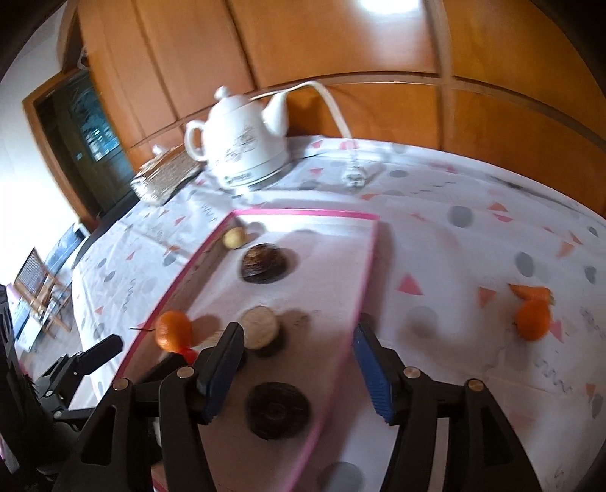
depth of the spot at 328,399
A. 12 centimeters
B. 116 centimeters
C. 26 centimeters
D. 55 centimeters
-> A
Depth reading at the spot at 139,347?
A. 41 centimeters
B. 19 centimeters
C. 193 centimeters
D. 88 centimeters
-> B
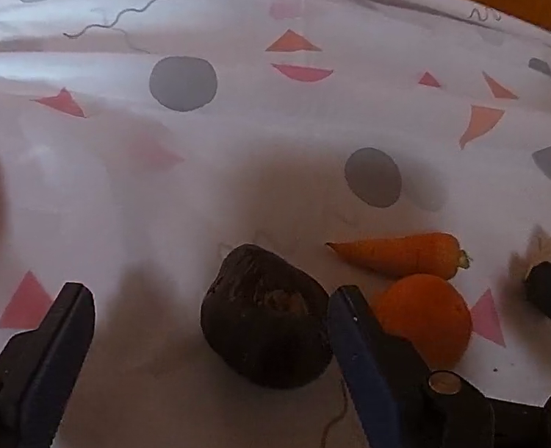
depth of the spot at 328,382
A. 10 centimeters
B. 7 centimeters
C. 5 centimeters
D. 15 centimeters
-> D
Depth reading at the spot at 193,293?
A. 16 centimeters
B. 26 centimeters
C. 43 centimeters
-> A
